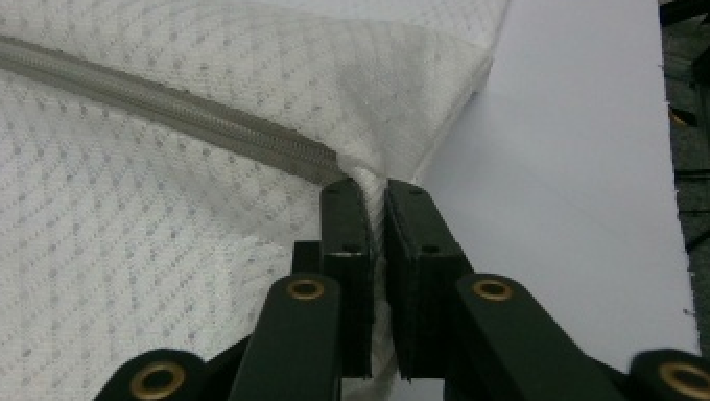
The point at (285, 44) or the point at (130, 314): which one is farther away from the camera?
A: the point at (285, 44)
B: the point at (130, 314)
A: the point at (285, 44)
From this vantage point, how far off is the point at (454, 393)?
A: 160 mm
B: 334 mm
C: 76 mm
D: 700 mm
C: 76 mm
What's the depth of the point at (637, 310) in this frame?
A: 48 mm
B: 85 mm
C: 150 mm
C: 150 mm
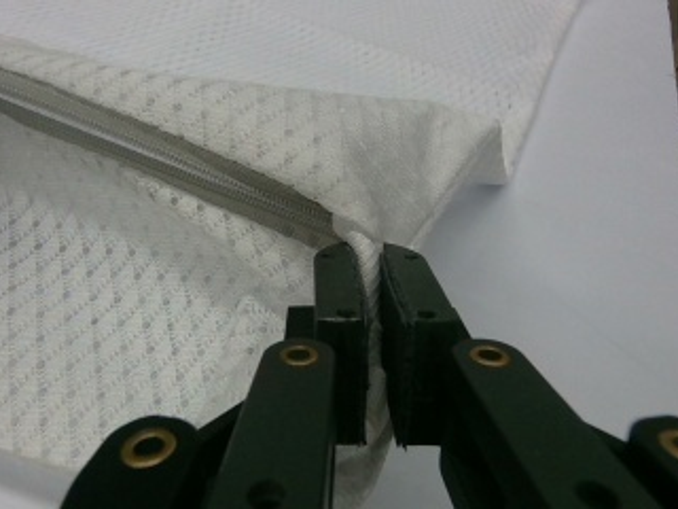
The point at (117, 374) or the point at (81, 155): which one is farther away from the camera?
A: the point at (81, 155)
B: the point at (117, 374)
A: the point at (81, 155)
From this vantage point, how far off is the point at (22, 261)?
A: 83 mm
B: 149 mm
B: 149 mm
What's the depth of the point at (329, 37) in this frame?
A: 272 mm
B: 478 mm
C: 840 mm
D: 1474 mm
A: 272 mm
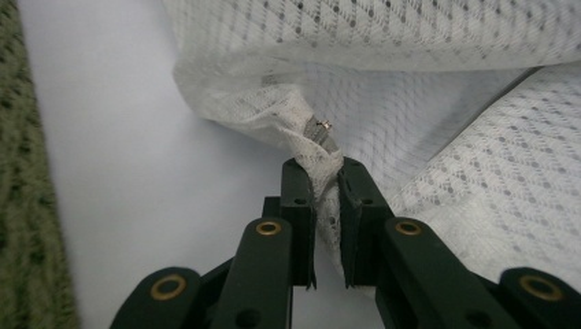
The point at (122, 13) or the point at (503, 154): which one is farther away from the camera?
A: the point at (503, 154)
B: the point at (122, 13)
B: the point at (122, 13)
From this vantage point, how far off is the point at (466, 128)?
A: 88 mm
B: 57 mm
C: 137 mm
C: 137 mm
What's the depth of the point at (265, 193) in this frame?
A: 133 mm
B: 66 mm
A: 133 mm
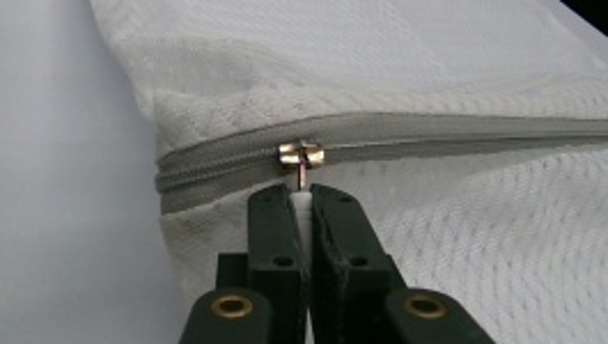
The point at (47, 244) or the point at (86, 108): which one is farther away from the camera?
A: the point at (47, 244)
B: the point at (86, 108)
B: the point at (86, 108)
From this vantage point, how far off is the point at (271, 269)?
A: 78 mm
B: 40 mm
C: 21 mm
A: 78 mm
What's the depth of the point at (35, 69) in this frame?
A: 54 mm
B: 159 mm
C: 92 mm
B: 159 mm
